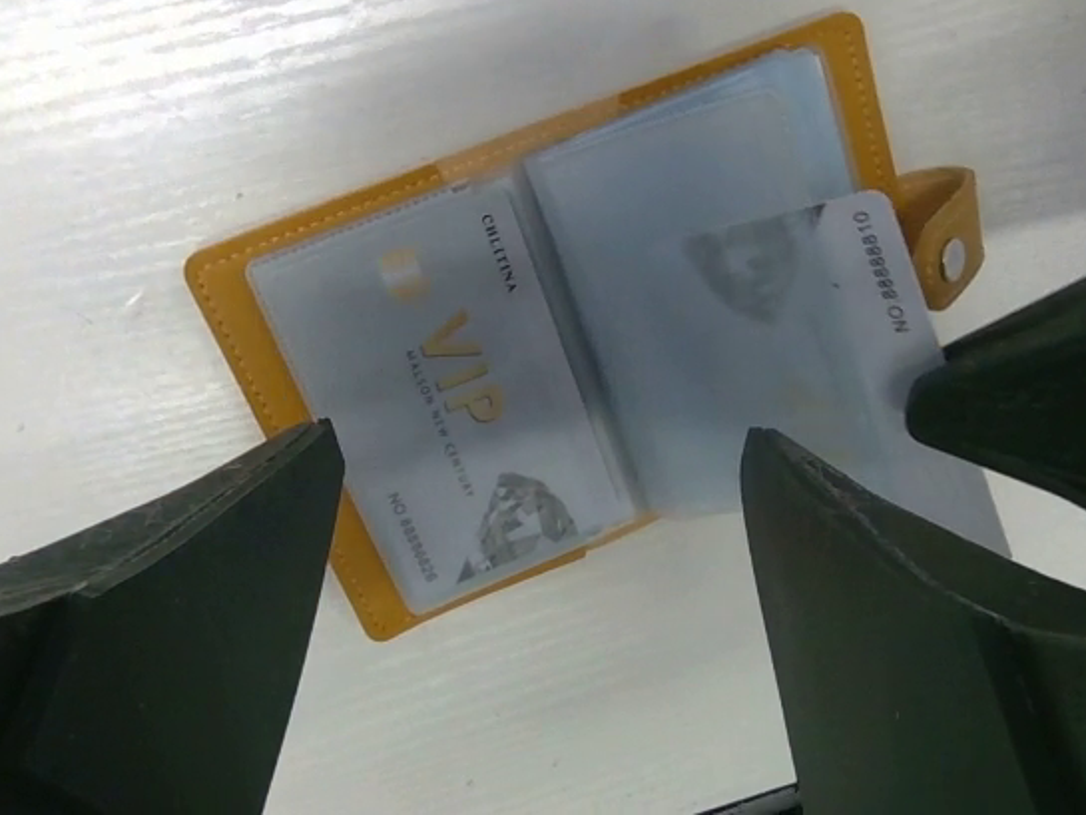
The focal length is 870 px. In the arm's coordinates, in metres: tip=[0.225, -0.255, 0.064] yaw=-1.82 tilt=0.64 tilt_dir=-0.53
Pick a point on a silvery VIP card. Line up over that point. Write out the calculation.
Silvery VIP card: at (401, 301)
Going straight down, the gripper lands at: (508, 361)
Gap right in the picture ~ -0.023 m
Gap up in the picture ~ 0.014 m
Picture right, in the arm's axes = (cos(yaw), sin(yaw)) = (cos(-1.82), sin(-1.82)) = (-0.247, -0.969)
Picture up, in the arm's axes = (-sin(yaw), cos(yaw)) = (0.969, -0.247)
Move = gap right * picture right + gap up * picture up = -0.023 * (-0.247, -0.969) + 0.014 * (0.969, -0.247) = (0.019, 0.019) m
New position = tip + move = (0.225, -0.255) + (0.019, 0.019) = (0.244, -0.236) m
Length of the move = sqrt(0.019**2 + 0.019**2) = 0.027 m
Lined up to begin with (within 0.02 m)? 0.027 >= 0.02, so no
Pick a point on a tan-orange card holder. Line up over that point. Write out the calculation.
Tan-orange card holder: at (935, 206)
Going straight down, the gripper lands at: (508, 361)
Gap right in the picture ~ 0.098 m
Gap up in the picture ~ 0.033 m
Picture right, in the arm's axes = (cos(yaw), sin(yaw)) = (cos(-1.82), sin(-1.82)) = (-0.247, -0.969)
Picture up, in the arm's axes = (-sin(yaw), cos(yaw)) = (0.969, -0.247)
Move = gap right * picture right + gap up * picture up = 0.098 * (-0.247, -0.969) + 0.033 * (0.969, -0.247) = (0.008, -0.103) m
New position = tip + move = (0.225, -0.255) + (0.008, -0.103) = (0.233, -0.358) m
Length of the move = sqrt(0.008**2 + (-0.103)**2) = 0.103 m
Lined up to begin with (within 0.02 m)? 0.103 >= 0.02, so no
